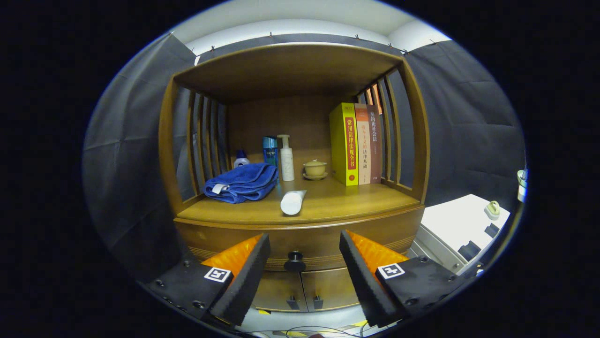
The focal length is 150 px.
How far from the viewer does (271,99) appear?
0.608m

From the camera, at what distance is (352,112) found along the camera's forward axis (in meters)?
0.448

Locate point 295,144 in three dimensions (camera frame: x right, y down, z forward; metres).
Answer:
(-0.037, -0.151, 0.653)

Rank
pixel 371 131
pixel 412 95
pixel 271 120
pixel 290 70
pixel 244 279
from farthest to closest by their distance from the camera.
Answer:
pixel 271 120, pixel 371 131, pixel 290 70, pixel 412 95, pixel 244 279

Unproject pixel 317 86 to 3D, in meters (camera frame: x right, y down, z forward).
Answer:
(0.052, -0.398, 0.502)

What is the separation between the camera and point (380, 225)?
0.892 ft

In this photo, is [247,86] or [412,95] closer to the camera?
[412,95]

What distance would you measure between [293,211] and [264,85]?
1.628 feet

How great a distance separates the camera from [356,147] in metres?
0.472

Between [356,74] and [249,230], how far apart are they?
0.596 m

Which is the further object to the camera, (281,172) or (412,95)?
(281,172)

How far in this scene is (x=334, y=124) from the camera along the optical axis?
55.1 centimetres

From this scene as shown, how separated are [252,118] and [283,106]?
0.151 metres

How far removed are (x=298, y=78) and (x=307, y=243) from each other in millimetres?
555

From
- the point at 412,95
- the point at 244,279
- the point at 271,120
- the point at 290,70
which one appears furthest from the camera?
the point at 271,120

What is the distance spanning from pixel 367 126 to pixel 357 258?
0.478 metres

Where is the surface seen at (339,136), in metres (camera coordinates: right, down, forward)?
(0.126, -0.159, 0.521)

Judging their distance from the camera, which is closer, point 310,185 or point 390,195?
point 390,195

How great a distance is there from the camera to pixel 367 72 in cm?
36.4

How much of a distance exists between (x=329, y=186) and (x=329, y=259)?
27.4 centimetres

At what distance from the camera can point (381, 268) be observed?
0.225ft

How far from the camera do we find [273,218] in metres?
0.292

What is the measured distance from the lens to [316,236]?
27.5cm
